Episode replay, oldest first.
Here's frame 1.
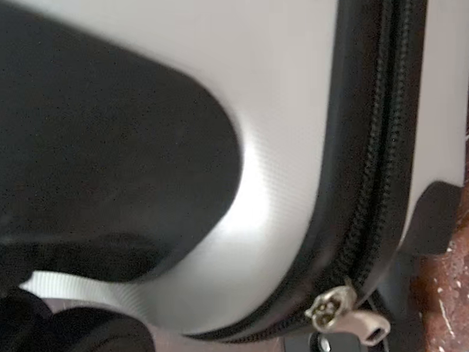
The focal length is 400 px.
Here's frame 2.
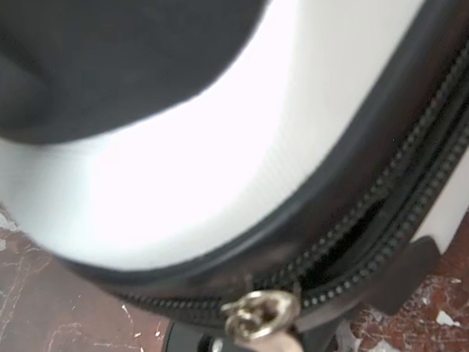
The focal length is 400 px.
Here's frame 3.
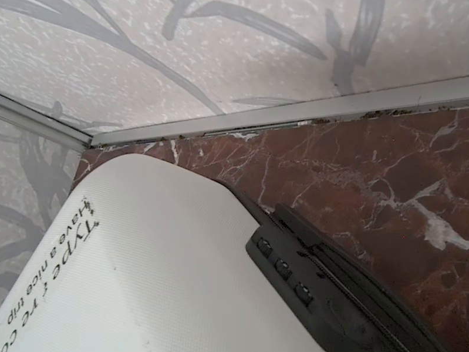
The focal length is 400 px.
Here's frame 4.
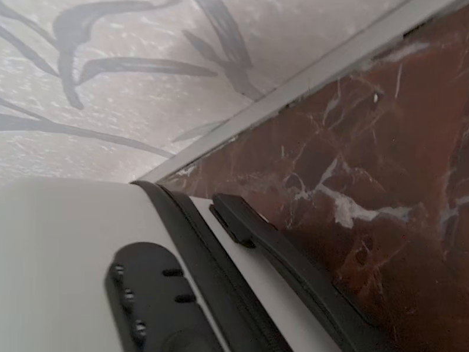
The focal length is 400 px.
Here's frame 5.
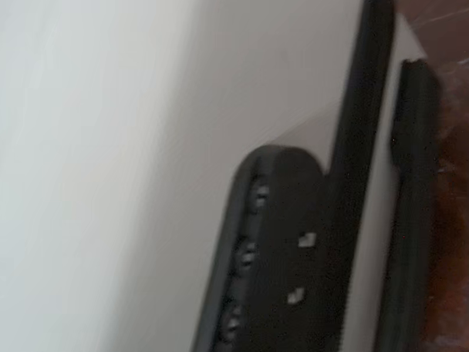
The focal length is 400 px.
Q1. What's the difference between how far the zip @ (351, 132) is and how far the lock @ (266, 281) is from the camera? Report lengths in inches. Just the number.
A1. 1.1

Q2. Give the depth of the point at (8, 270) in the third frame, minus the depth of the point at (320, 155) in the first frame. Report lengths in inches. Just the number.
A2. 26.8

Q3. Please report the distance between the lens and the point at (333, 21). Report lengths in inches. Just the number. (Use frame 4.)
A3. 12.5

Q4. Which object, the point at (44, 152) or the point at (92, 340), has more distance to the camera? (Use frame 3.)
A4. point at (44, 152)

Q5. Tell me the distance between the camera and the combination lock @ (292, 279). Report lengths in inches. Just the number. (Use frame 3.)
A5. 7.1

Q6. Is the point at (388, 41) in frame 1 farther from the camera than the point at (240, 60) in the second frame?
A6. yes

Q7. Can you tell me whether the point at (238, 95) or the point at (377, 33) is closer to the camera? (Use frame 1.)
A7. point at (238, 95)

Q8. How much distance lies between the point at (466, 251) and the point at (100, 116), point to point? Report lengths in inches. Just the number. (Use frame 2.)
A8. 6.0

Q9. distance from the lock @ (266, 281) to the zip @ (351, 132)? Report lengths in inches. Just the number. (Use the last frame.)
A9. 2.3

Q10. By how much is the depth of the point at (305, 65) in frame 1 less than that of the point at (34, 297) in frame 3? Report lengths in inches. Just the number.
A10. 5.8

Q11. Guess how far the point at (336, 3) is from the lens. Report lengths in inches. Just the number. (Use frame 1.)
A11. 3.8

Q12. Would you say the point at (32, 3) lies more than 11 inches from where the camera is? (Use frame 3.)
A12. yes

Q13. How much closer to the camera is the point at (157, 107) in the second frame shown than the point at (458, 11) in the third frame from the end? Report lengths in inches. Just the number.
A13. 8.9

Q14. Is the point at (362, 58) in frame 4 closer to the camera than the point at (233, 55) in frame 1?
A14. no

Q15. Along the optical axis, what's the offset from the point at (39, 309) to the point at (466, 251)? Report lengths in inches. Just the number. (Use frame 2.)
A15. -5.4

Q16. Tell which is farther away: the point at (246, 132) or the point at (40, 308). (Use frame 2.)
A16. point at (40, 308)

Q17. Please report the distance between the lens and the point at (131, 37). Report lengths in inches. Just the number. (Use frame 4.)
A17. 13.9

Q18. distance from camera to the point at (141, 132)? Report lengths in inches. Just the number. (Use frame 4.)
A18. 20.5

